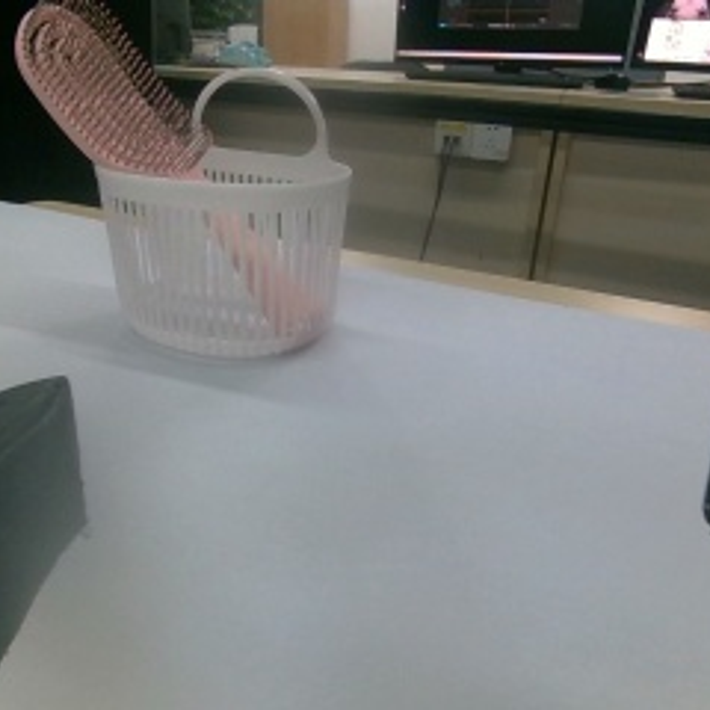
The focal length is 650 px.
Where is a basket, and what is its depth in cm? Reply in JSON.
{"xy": [223, 238], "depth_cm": 30.7}
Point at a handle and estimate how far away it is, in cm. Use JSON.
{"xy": [252, 72], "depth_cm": 36.1}
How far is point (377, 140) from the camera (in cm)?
153.9
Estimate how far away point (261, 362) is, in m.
0.342
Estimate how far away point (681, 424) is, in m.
0.296
